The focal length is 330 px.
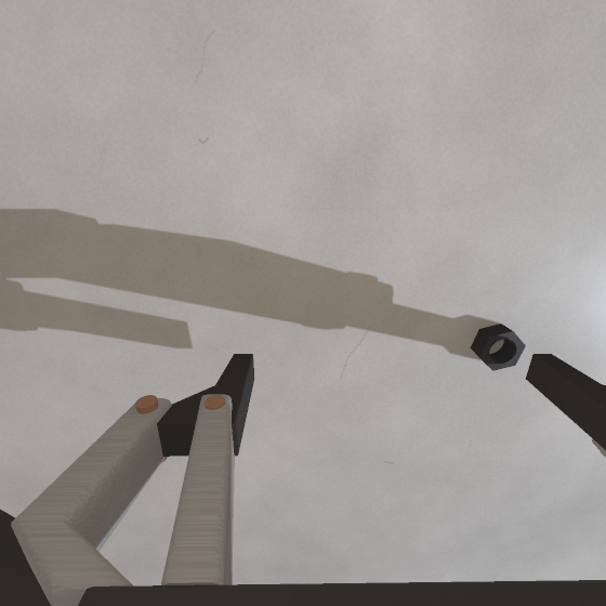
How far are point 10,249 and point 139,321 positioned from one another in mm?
42

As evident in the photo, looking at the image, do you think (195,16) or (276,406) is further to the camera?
(276,406)

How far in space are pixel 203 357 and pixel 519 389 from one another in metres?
0.114

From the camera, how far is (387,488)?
0.436 feet

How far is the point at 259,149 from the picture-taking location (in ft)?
0.300

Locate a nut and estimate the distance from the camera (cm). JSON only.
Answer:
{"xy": [501, 355], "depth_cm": 11.1}

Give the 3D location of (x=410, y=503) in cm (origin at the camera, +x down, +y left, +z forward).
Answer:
(8.4, -4.5, 13.6)

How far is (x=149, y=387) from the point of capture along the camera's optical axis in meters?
0.115

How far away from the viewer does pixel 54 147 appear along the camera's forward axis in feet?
0.296

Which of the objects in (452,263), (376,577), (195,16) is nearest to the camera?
(195,16)

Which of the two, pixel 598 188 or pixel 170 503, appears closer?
pixel 598 188

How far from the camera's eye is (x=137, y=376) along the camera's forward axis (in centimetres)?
11.4

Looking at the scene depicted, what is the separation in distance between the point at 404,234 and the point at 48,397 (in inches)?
5.27

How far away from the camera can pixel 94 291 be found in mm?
104

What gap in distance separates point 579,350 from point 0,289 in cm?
19.3

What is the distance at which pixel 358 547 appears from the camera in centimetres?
14.4

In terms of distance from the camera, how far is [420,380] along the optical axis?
117mm

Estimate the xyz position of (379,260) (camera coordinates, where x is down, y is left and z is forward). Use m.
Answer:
(-0.013, -0.024, 0.102)
